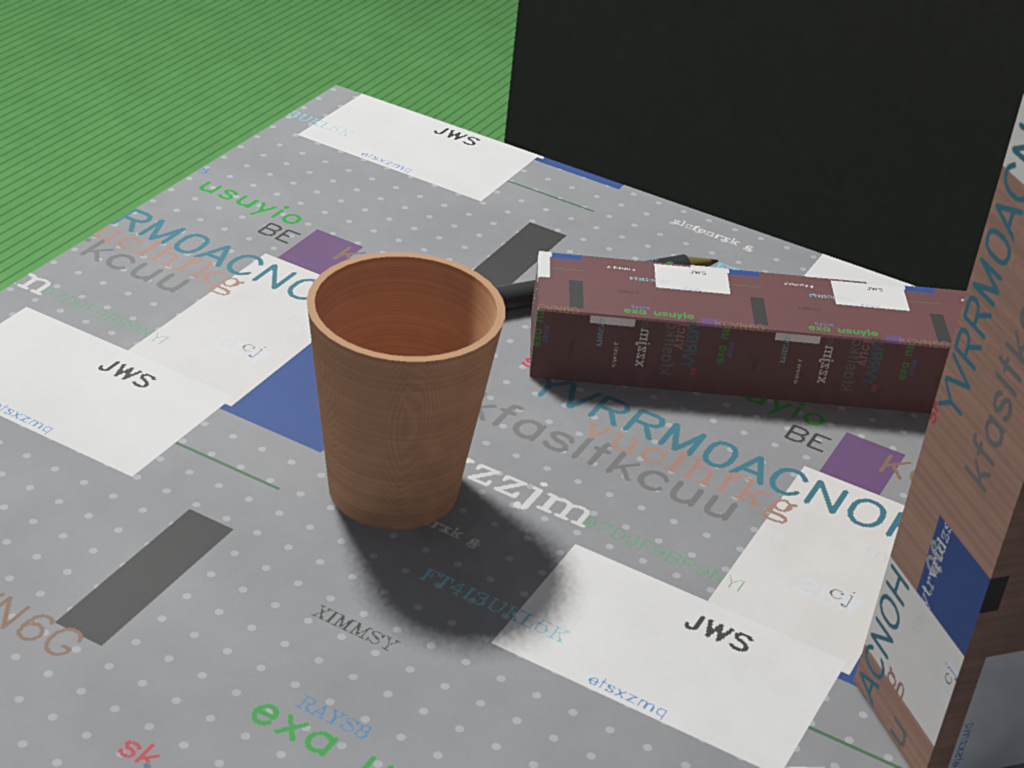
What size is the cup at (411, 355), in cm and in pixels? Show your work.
Actual size ≈ 10.7 cm
Edges: (399, 252), (431, 522)
Size in pixels = sqrt((431 - 399)^2 + (522 - 252)^2) = 272 px
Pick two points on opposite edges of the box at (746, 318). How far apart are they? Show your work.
Actual size ≈ 6.0 cm
Edges: (740, 395), (751, 271)
Size in pixels = sqrt((751 - 740)^2 + (395 - 271)^2) = 124 px
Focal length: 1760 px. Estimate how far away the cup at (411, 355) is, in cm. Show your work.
Distance from the camera = focal length * actual size / size in pixels = 1760 * 10.7 / 272 = 69.2 cm
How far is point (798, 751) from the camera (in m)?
0.616
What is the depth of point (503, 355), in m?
0.798
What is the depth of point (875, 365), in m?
0.777
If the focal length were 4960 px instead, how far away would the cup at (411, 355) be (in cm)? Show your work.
Distance from the camera = focal length * actual size / size in pixels = 4960 * 10.7 / 272 = 195.1 cm
